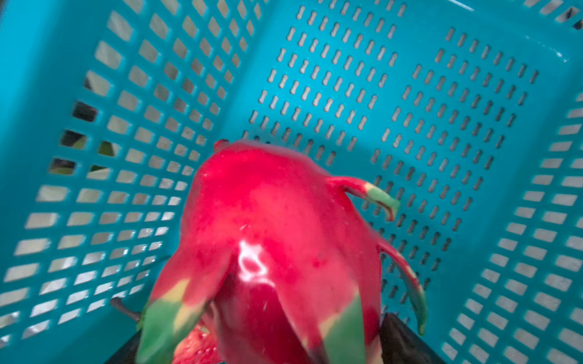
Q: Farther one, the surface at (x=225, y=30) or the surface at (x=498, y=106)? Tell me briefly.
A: the surface at (x=498, y=106)
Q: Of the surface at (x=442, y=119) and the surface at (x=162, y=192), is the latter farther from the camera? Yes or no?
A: no
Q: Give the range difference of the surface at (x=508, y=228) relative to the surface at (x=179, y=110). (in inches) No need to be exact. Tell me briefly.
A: Around 1 in deeper.
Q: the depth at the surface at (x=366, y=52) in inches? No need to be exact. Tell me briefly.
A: The camera is 7 in from the surface at (x=366, y=52).
